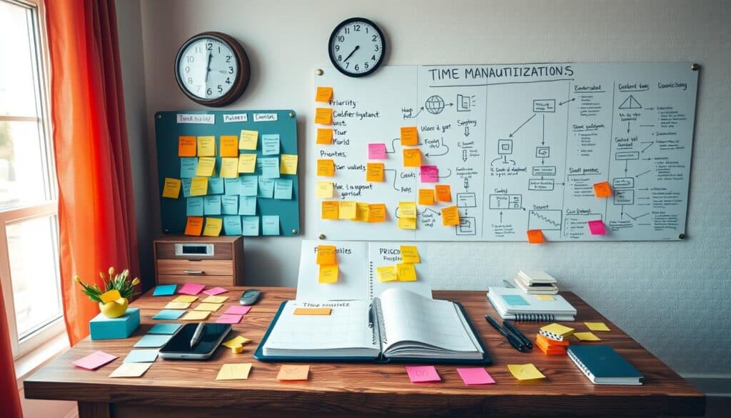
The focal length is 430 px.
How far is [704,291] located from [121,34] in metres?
3.28

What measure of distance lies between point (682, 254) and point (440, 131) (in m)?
1.46

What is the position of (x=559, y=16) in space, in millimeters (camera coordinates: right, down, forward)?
(969, -964, 2137)

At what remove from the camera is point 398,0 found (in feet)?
7.04

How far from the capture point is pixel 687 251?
2.28 meters

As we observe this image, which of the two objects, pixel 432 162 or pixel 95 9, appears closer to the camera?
pixel 95 9

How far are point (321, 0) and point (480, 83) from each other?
908mm

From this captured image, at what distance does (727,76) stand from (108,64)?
9.64 feet

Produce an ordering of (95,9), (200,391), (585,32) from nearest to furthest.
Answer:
1. (200,391)
2. (95,9)
3. (585,32)

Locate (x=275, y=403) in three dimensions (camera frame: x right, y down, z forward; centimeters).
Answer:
(-24, 51, 113)

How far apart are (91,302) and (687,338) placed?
2.96 meters

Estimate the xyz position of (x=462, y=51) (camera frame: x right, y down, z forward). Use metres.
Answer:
(0.49, -0.80, 2.17)

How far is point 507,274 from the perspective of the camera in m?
2.32

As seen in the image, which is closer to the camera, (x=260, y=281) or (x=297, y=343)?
(x=297, y=343)

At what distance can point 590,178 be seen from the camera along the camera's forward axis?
223 centimetres

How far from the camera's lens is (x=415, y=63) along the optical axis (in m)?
2.18

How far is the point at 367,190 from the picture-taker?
2.27 meters

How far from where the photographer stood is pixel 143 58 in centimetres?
224

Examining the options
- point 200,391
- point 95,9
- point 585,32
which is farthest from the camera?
point 585,32

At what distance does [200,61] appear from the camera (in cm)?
215

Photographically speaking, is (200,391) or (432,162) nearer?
(200,391)

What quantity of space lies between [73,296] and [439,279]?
66.6 inches

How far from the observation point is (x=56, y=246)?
6.09ft
